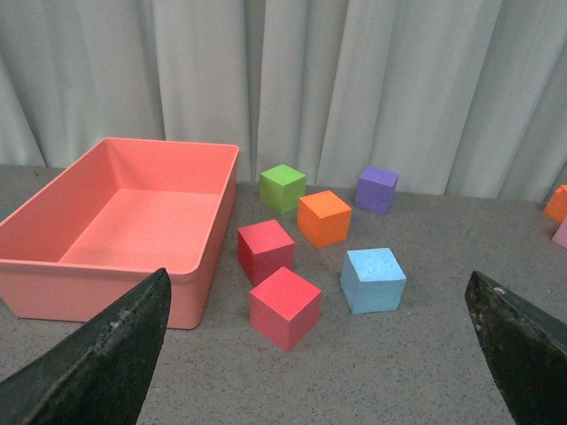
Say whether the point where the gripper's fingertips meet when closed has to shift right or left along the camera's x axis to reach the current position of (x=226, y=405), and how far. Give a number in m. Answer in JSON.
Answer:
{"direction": "left", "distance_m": 0.066}

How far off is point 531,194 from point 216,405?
0.74 m

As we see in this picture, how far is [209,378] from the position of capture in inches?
14.52

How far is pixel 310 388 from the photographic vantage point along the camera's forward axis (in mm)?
367

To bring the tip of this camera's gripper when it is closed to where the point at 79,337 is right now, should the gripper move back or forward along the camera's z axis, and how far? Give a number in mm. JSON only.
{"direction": "back", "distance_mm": 32}

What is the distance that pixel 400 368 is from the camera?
15.41 inches

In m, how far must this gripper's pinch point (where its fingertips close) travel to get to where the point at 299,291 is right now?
0.31

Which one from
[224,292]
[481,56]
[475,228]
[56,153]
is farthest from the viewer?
[56,153]

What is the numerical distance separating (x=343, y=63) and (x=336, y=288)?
1.194 feet

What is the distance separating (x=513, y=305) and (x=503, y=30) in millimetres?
669

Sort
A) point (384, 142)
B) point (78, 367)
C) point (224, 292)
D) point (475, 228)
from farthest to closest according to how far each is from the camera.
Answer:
point (384, 142) > point (475, 228) > point (224, 292) > point (78, 367)

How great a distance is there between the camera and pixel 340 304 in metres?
0.47

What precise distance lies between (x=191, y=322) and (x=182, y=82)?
1.432 feet

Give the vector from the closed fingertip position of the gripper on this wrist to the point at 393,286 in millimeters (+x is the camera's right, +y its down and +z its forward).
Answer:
(126, 66, 332)

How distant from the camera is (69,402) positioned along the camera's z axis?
0.06 metres

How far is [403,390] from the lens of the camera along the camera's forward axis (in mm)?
371

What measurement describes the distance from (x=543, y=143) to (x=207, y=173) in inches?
25.48

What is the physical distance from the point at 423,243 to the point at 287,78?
0.36 meters

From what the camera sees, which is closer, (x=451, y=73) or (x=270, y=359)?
(x=270, y=359)

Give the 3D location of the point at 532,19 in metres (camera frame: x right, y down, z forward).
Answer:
(0.396, -0.315, 0.557)

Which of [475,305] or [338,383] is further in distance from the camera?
[338,383]

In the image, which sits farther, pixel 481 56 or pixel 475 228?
pixel 475 228

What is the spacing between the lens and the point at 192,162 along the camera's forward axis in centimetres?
64.1

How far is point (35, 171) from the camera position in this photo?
727mm

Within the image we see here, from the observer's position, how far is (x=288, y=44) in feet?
1.87

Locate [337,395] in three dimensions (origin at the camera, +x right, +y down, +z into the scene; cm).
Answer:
(5.7, 18.3, 36.2)

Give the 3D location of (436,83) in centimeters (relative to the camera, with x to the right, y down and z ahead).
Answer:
(26.4, -23.1, 60.5)
